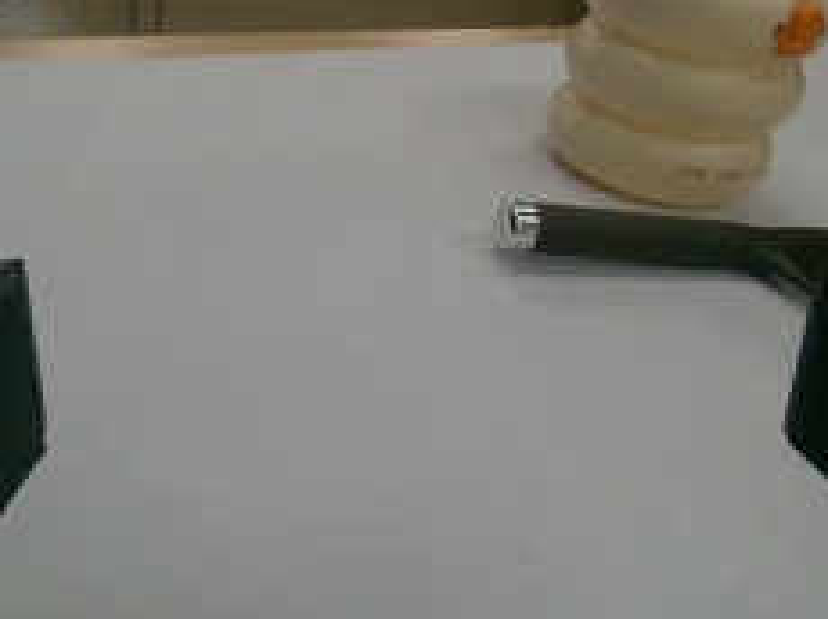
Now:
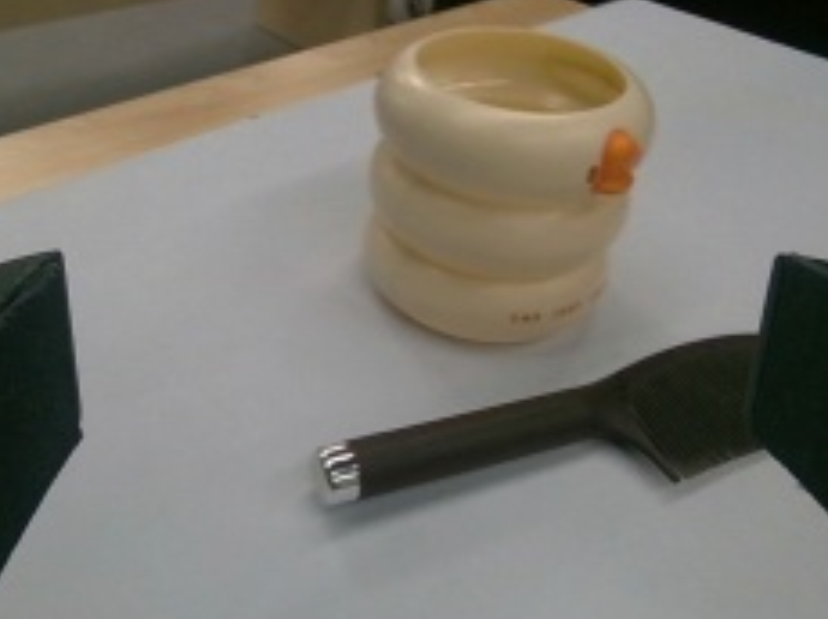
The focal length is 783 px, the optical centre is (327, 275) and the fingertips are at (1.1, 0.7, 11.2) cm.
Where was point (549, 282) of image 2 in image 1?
[717, 147]
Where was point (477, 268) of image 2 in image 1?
[655, 119]
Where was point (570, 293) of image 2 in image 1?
[735, 161]
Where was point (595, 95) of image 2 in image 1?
out of view
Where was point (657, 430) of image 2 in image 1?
[804, 268]
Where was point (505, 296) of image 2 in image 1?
[675, 154]
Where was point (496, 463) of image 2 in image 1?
[654, 258]
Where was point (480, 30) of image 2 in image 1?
out of view
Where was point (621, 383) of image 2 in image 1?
[776, 233]
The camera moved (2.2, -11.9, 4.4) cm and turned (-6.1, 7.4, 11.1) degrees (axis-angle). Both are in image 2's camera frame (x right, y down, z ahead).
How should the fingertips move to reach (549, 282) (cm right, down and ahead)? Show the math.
Match in image 1: (717, 147)
Lens distortion: small
Without the rotation = (717, 147) rotated by (6.1, -7.4, -11.1) degrees = (569, 7)
Shift in y = 7 - 282 = -275 px
Pixels from centre = 7 - 275 = -268 px
Depth = (focal length × move down - pixels from centre × move ahead) / shift = (783 × (-11.9) - (-268) × 4.4) / (-275) = (-9317.7 - (-1179.2)) / (-275) = -8138.5 / (-275) = 29.6 cm
Right of the camera = (x - centre x) × depth / focal length = (549 - 327) × 29.6 / 783 = 8.4 cm
Down from the camera = (y - centre y) × depth / focal length = (282 - 275) × 29.6 / 783 = 0.3 cm
From the fingertips = (right, down, depth) - fingertips = (8.4, 0.3, 29.6) - (1.1, 0.7, 11.2) = (7.3, -0.4, 18.4) cm
Would closing now pinch that exact spot? no
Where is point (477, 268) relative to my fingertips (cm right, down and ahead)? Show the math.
Match in image 1: (655, 119)
Lens distortion: small
Without the rotation = (655, 119) rotated by (6.1, -7.4, -11.1) degrees = (507, -12)
Shift in y = -12 - 268 = -280 px
Pixels from centre = -12 - 275 = -287 px
Depth = (focal length × move down - pixels from centre × move ahead) / shift = (783 × (-11.9) - (-287) × 4.4) / (-280) = (-9317.7 - (-1262.8)) / (-280) = -8054.9 / (-280) = 28.8 cm
Right of the camera = (x - centre x) × depth / focal length = (477 - 327) × 28.8 / 783 = 5.5 cm
Down from the camera = (y - centre y) × depth / focal length = (268 - 275) × 28.8 / 783 = -0.3 cm
From the fingertips = (right, down, depth) - fingertips = (5.5, -0.3, 28.8) - (1.1, 0.7, 11.2) = (4.4, -1.0, 17.6) cm
Would closing now pinch that exact spot? no
